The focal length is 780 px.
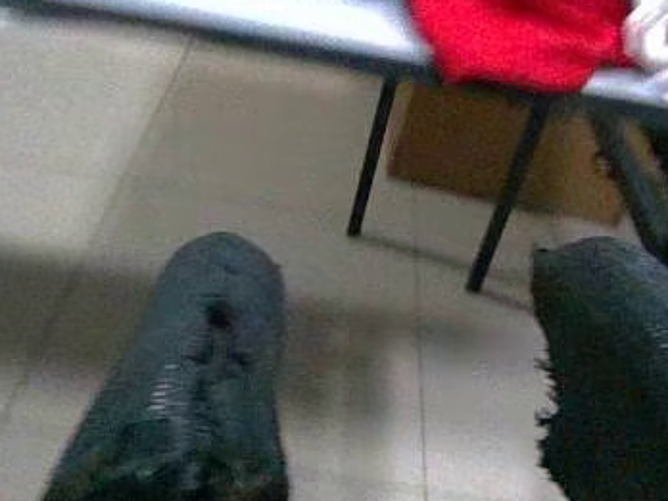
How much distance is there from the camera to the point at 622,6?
0.465 metres

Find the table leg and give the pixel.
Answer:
[509, 194]

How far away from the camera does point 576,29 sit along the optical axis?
0.452 m

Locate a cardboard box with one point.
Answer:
[473,137]

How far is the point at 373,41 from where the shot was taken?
408 mm

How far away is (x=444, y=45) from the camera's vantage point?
40.3cm

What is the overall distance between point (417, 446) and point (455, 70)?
0.735 metres

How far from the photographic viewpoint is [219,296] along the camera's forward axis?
0.252 feet

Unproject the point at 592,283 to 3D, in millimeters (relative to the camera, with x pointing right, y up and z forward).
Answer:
(28, -3, 83)

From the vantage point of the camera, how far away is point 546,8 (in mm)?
456

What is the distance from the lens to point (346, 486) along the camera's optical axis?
98.8 centimetres

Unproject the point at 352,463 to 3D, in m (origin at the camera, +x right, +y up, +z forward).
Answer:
(0.024, -0.271, 1.014)

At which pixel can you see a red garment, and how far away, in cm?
(530, 14), 45.8 cm

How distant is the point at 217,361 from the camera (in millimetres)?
67
